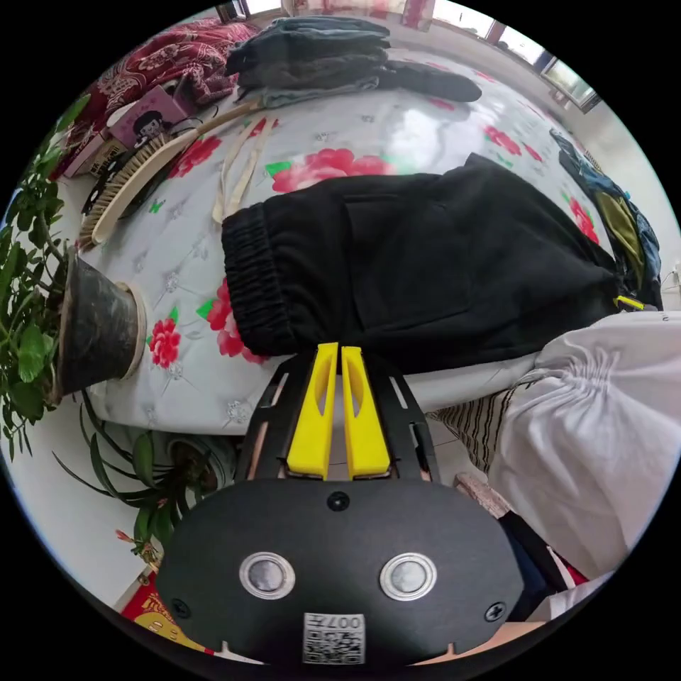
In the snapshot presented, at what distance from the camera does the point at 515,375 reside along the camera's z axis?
0.972 feet

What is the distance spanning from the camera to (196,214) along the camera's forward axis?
0.293 meters

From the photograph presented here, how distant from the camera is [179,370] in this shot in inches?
11.44

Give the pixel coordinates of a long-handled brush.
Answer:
(135, 191)

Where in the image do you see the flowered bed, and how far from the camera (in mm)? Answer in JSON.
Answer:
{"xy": [184, 284], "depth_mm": 297}

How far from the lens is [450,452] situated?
1.269 m

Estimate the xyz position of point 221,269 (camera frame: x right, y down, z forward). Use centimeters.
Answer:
(-21.1, -13.3, 29.7)

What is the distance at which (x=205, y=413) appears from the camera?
11.46 inches

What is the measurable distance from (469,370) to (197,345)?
0.468m

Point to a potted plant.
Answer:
(92, 327)

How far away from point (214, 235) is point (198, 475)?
2.828 ft

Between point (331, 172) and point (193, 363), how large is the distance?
0.432m

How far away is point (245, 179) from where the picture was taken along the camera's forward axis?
0.950ft

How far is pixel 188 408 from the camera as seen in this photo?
290 mm

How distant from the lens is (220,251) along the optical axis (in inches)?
11.64

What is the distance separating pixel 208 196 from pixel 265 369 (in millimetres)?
389

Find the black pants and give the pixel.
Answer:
(426, 269)

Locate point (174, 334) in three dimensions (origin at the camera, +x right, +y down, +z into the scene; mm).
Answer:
(-317, -21, 295)
